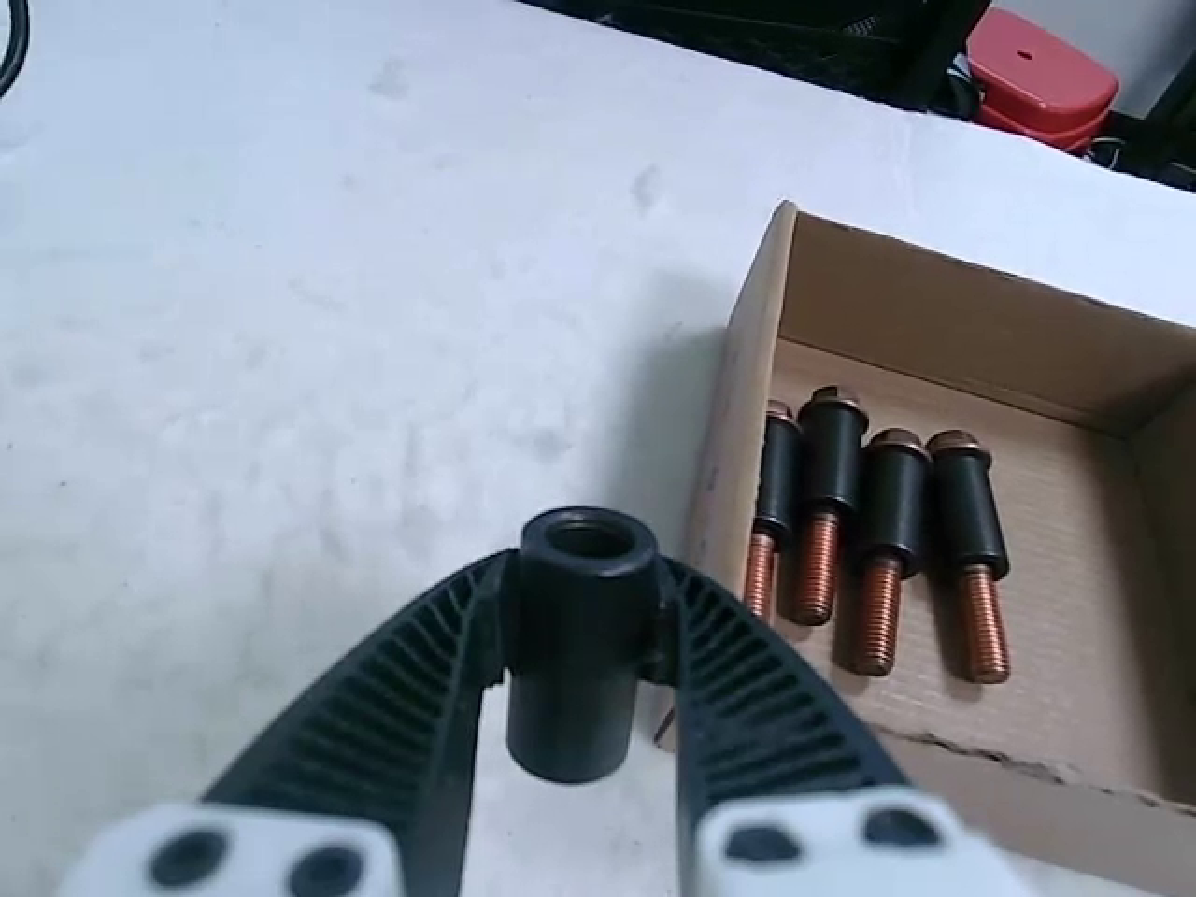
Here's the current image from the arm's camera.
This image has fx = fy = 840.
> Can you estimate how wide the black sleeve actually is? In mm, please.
Looks like 23 mm.
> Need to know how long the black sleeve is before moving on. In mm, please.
Somewhere around 44 mm.
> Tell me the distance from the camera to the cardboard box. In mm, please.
208 mm or so.
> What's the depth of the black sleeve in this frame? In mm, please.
It's 124 mm away.
